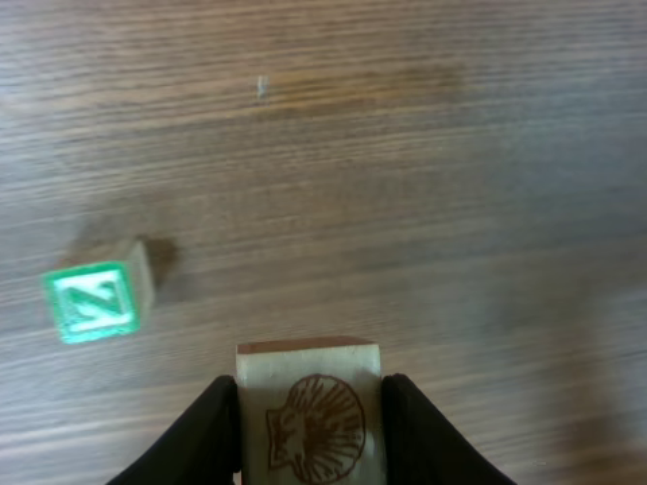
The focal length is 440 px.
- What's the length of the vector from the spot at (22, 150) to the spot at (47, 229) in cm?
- Somewhere around 3.3 cm.
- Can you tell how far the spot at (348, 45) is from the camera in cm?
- 17.6 cm.
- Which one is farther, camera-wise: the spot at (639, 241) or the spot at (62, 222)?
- The spot at (639, 241) is farther.
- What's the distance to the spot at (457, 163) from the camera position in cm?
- Somewhere near 20.1 cm.
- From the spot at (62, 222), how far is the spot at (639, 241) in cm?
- Looks like 28.2 cm.
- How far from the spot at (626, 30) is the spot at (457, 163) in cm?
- My estimate is 9.4 cm.
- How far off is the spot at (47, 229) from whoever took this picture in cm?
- Somewhere near 17.7 cm.
